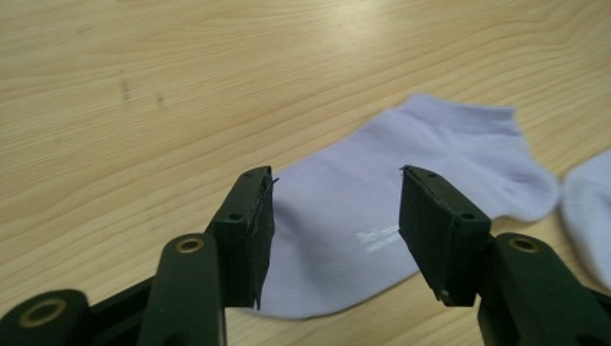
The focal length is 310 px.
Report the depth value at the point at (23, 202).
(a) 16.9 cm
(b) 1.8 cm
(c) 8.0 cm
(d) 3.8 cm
a
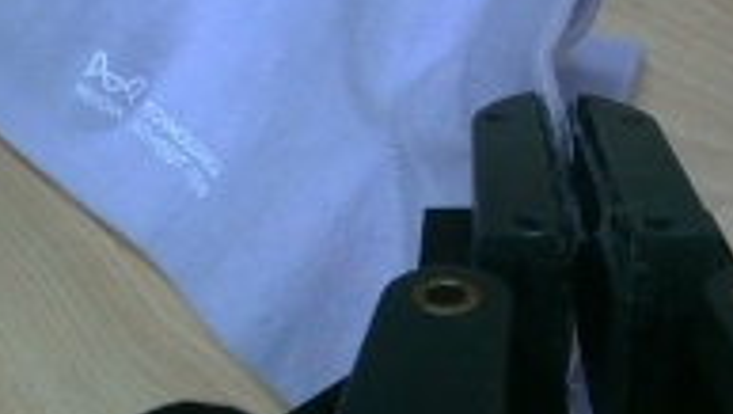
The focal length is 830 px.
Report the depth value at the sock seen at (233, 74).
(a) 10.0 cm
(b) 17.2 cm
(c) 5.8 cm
b
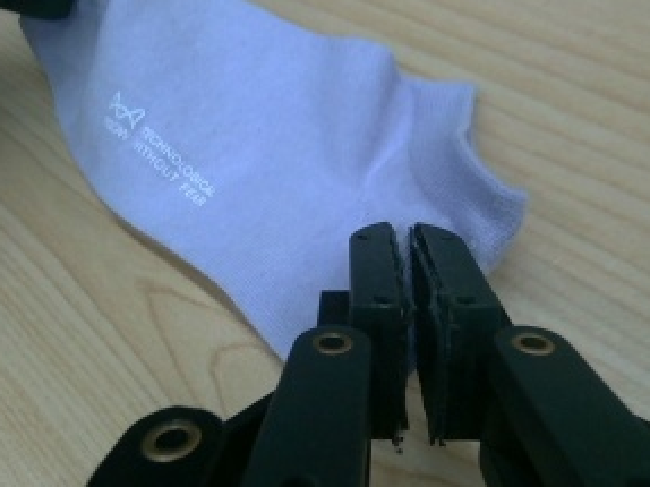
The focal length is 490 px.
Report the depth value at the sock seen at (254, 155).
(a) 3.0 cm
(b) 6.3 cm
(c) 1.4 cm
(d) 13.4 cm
d
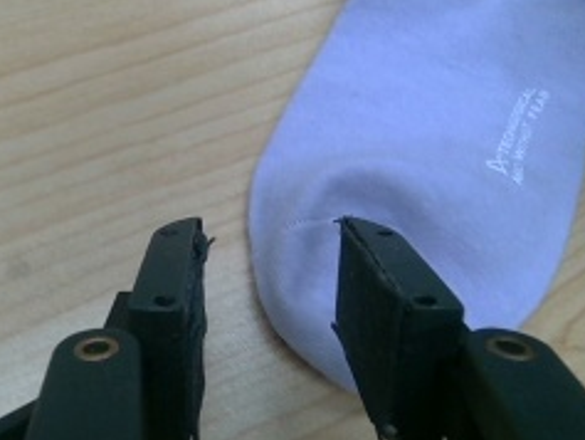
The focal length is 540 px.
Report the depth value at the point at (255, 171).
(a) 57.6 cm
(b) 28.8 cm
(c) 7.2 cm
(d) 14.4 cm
d
